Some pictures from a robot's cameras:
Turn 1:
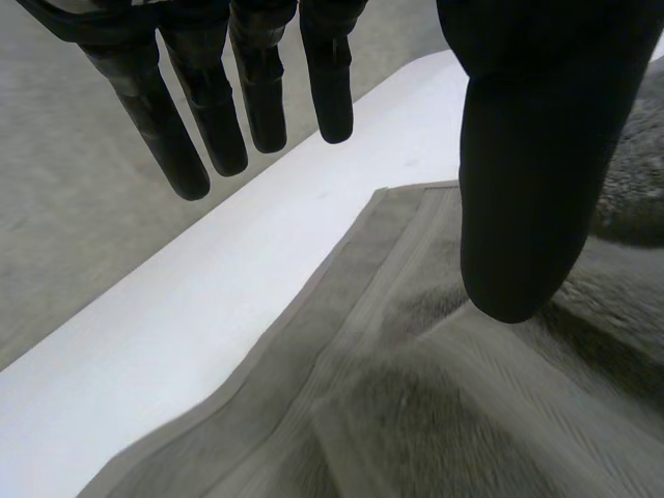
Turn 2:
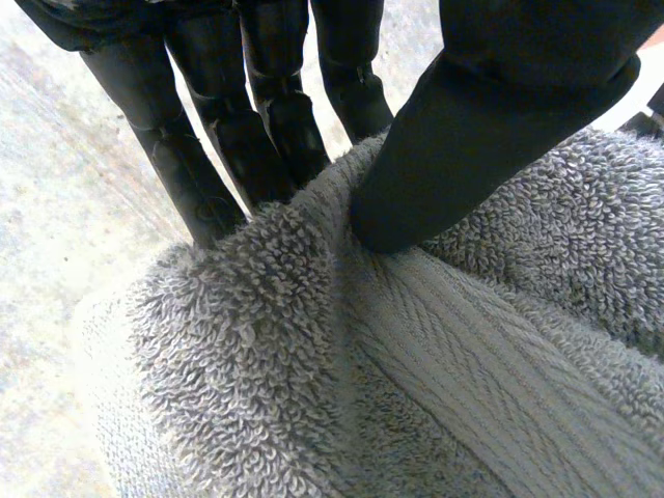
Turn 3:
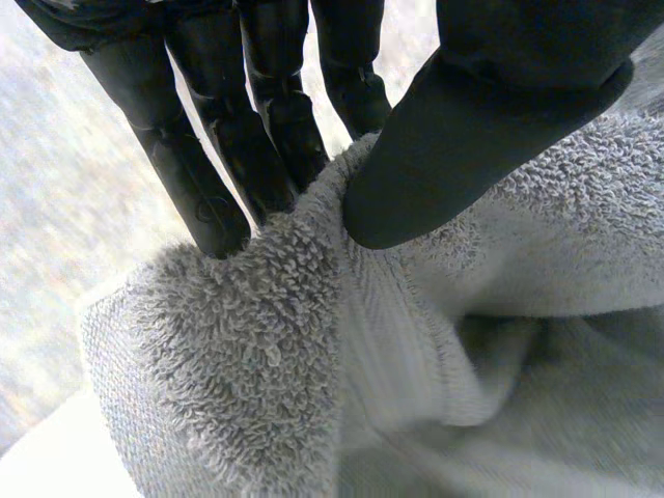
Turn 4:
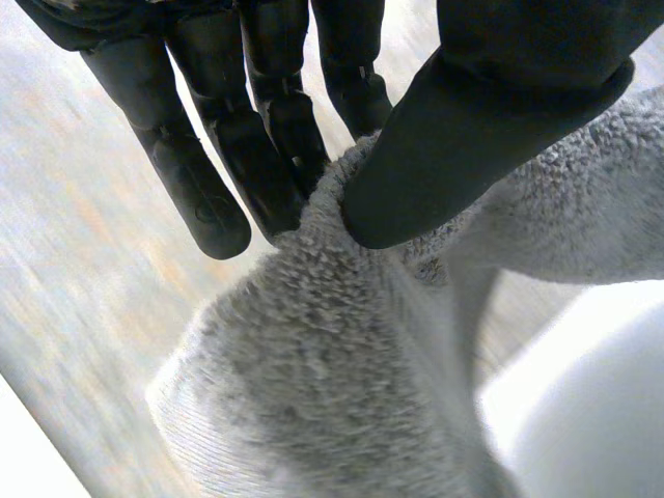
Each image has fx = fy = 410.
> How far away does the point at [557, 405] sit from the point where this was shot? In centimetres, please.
47
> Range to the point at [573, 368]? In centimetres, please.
52
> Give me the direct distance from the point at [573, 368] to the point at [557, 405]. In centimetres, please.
7
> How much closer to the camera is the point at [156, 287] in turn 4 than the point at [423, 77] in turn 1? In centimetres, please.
15
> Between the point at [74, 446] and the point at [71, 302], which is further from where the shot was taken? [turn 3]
point at [71, 302]
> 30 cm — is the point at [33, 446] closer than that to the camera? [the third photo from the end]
No.
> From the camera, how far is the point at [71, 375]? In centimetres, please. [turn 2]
61
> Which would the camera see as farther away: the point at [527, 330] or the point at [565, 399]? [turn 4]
point at [527, 330]
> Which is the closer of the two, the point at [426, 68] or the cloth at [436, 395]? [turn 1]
cloth at [436, 395]
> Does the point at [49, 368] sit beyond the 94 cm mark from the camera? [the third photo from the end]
No.
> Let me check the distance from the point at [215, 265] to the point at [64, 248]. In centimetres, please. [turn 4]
22
